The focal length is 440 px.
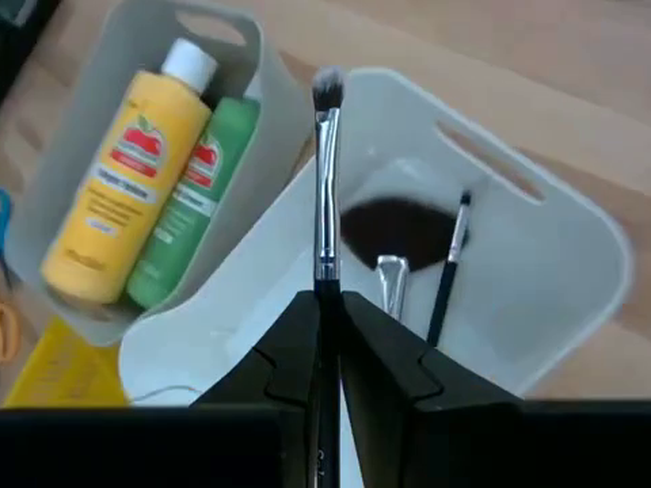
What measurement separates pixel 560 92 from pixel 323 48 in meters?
0.150

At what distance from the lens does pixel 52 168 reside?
28.0cm

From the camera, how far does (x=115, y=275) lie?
251 millimetres

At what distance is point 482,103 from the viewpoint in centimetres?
25.1

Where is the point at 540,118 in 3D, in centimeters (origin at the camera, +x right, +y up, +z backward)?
(11.1, 6.5, -23.7)

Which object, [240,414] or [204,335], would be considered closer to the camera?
[240,414]

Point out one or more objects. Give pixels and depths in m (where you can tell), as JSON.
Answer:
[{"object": "white plastic bin", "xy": [568, 271], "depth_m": 0.215}, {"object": "pale tuft", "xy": [328, 90]}, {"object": "green paint bottle", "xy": [189, 204], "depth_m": 0.254}]

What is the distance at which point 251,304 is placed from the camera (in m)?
0.274

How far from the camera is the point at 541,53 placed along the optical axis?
24.4 centimetres

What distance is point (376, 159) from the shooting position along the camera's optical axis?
0.256 m

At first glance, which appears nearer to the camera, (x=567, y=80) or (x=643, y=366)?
(x=643, y=366)

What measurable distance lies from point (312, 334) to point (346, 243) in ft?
0.583

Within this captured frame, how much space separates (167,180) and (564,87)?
0.723ft

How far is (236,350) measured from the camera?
278 mm

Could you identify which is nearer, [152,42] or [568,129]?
[568,129]

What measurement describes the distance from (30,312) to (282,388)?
0.398 metres

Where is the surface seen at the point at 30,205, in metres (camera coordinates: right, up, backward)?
(-0.195, 0.026, -0.278)

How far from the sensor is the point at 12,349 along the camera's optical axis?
1.207 feet
